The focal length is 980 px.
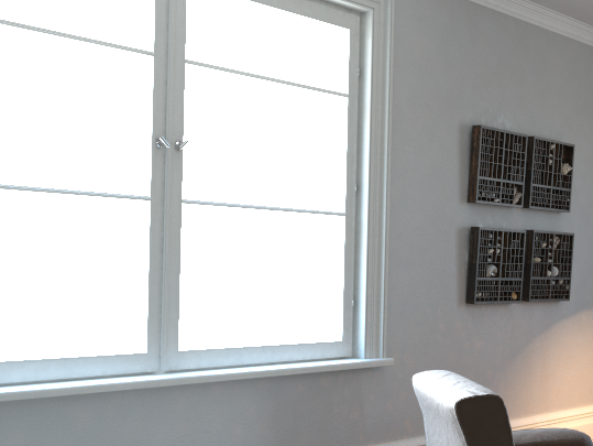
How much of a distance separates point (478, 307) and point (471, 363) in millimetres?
309

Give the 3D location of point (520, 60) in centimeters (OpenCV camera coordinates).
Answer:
(129, -94, 562)

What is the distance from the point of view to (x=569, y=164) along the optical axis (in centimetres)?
591

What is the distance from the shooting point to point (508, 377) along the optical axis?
5.51 metres

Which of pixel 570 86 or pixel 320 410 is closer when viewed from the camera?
pixel 320 410

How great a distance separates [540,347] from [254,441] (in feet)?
7.62

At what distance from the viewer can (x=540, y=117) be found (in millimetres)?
5772

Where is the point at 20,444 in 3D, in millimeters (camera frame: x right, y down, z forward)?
(-946, 759, 3348)

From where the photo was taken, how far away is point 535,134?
5.73 m

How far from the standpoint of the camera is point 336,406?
4478 mm

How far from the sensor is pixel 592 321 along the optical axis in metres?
6.21

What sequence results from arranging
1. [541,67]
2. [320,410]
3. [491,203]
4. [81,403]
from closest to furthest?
1. [81,403]
2. [320,410]
3. [491,203]
4. [541,67]

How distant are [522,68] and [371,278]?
70.3 inches

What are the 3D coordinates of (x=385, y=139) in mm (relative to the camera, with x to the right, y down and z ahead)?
(430, -401, 4701)

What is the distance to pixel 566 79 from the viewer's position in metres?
5.98

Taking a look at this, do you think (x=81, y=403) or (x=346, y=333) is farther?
(x=346, y=333)

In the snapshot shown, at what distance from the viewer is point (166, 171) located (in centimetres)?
384

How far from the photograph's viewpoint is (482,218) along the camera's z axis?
5.33m

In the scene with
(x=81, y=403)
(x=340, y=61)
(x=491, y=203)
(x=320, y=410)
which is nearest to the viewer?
(x=81, y=403)

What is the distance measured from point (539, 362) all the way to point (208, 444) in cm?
256

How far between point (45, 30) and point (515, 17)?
301 cm

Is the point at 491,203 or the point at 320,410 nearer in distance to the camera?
the point at 320,410

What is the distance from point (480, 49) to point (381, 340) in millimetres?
1757
